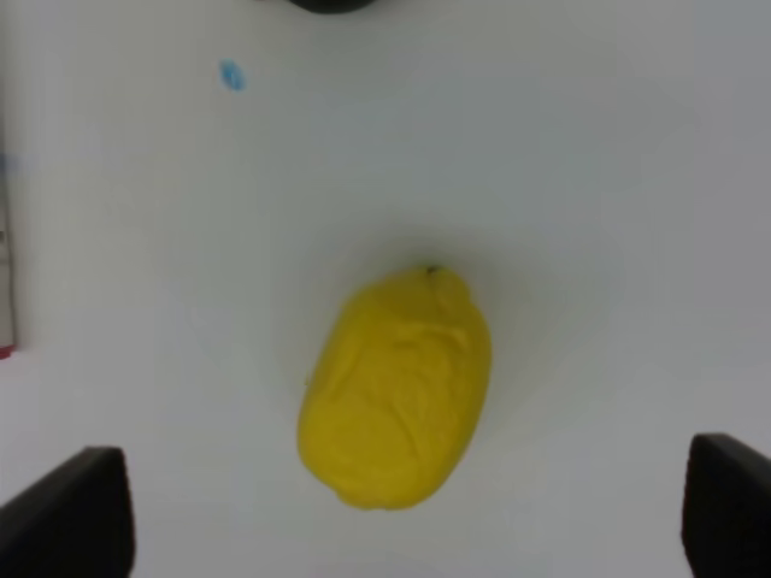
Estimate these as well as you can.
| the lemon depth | 9.2 in |
